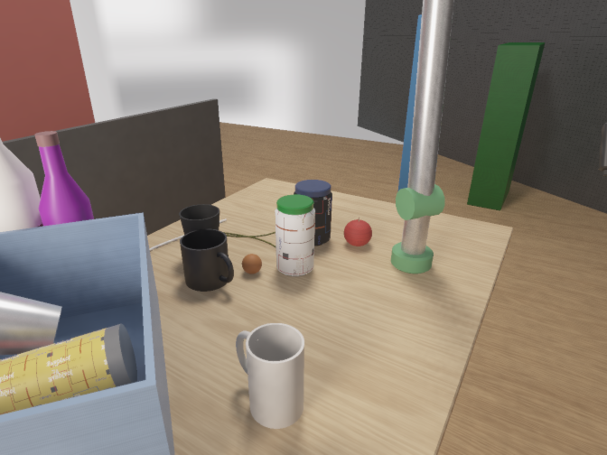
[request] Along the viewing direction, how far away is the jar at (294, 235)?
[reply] Approximately 751 millimetres
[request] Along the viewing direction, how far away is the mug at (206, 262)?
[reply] Approximately 721 millimetres
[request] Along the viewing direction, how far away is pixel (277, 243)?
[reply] Approximately 780 millimetres
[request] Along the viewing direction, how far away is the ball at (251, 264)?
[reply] Approximately 780 millimetres
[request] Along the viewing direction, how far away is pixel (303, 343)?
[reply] Approximately 476 millimetres
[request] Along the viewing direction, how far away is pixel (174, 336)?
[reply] Approximately 634 millimetres
